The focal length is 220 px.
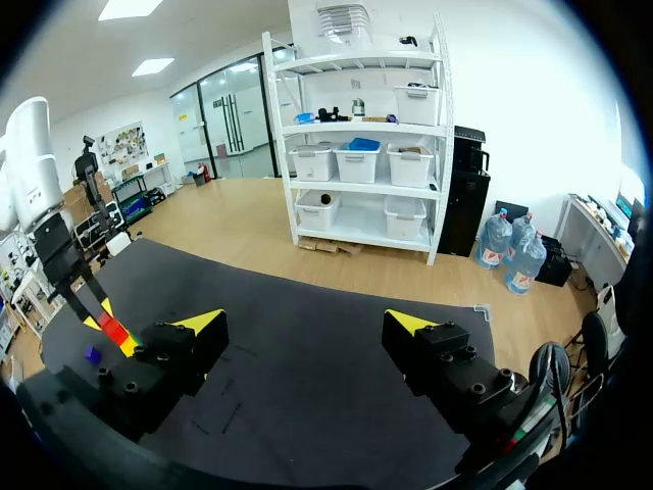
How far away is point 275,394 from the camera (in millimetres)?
246

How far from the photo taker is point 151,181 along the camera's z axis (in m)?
3.44

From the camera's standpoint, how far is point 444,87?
834mm

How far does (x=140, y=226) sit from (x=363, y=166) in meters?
3.44

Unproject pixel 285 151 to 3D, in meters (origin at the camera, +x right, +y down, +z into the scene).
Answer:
(-0.189, -0.611, 1.452)

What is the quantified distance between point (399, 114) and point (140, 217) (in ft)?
13.51

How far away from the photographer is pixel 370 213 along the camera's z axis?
1.83 m

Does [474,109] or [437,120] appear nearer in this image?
[437,120]

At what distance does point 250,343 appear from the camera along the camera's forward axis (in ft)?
1.07

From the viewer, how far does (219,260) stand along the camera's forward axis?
5.914ft

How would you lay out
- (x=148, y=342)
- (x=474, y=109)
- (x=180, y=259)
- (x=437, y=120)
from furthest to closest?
(x=474, y=109)
(x=437, y=120)
(x=180, y=259)
(x=148, y=342)

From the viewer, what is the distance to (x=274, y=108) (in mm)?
1279

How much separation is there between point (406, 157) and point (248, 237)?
1587 mm

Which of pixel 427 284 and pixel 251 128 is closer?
pixel 427 284

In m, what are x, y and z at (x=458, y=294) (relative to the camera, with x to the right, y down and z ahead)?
(0.987, 0.387, 1.167)

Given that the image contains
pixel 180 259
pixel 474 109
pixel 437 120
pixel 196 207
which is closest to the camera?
pixel 180 259

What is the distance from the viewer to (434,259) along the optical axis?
4.893 feet

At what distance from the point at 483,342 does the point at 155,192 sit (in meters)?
4.78

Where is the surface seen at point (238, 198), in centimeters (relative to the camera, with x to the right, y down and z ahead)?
(-107.9, -56.6, 301.4)

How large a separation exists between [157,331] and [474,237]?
185.9cm

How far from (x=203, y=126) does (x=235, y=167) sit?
118.0 cm

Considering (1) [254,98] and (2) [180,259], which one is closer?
(2) [180,259]

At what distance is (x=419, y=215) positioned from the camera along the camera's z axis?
1.35 metres
